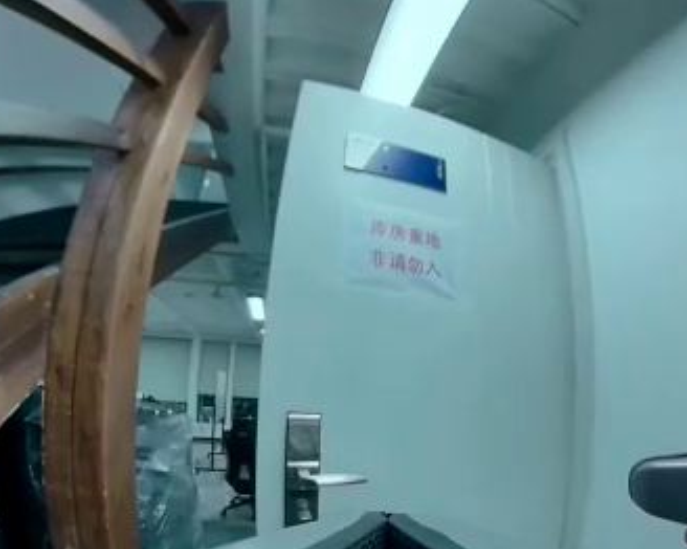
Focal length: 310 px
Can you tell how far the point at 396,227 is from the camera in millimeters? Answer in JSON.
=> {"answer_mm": 752}
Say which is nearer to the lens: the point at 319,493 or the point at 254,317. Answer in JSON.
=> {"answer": "point at 319,493"}
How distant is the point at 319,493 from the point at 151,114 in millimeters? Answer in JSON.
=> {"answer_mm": 914}
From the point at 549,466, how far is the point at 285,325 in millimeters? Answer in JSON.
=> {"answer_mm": 777}
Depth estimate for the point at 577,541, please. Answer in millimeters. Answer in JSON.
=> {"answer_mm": 520}
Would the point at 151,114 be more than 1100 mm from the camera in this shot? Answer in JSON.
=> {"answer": false}
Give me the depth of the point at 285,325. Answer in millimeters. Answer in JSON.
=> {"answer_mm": 628}
